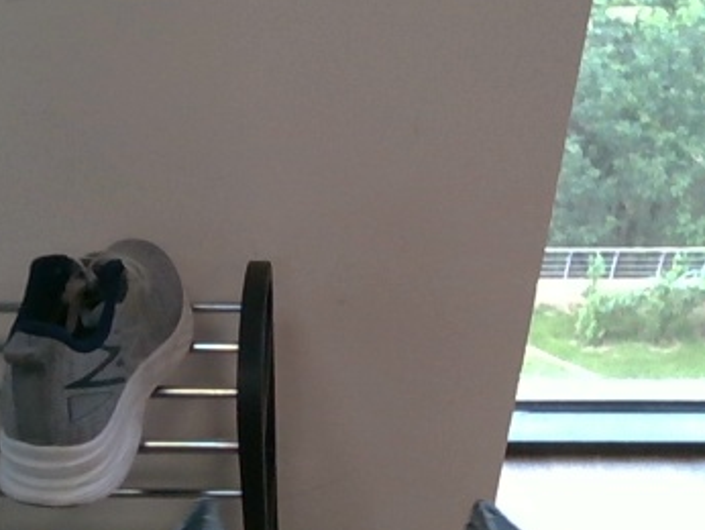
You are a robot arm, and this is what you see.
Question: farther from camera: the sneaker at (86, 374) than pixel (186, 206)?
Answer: No

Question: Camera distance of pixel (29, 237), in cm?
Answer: 61.1 cm

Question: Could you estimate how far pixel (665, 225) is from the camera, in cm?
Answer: 126.4 cm

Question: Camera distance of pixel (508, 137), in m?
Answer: 0.603 m

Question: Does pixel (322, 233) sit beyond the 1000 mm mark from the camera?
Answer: No

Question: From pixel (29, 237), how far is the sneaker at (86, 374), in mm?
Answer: 202 mm

